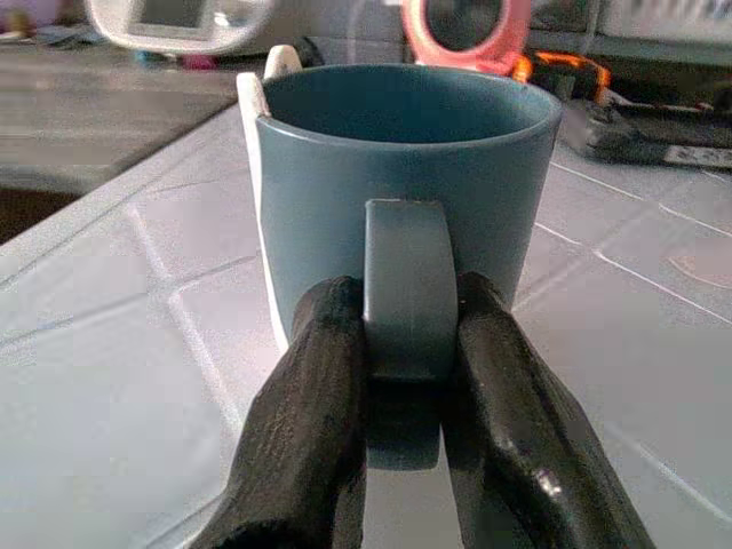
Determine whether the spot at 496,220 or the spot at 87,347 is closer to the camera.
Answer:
the spot at 496,220
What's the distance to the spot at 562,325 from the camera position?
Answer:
19 centimetres
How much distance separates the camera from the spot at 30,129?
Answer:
36 centimetres
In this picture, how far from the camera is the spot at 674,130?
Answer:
38 centimetres
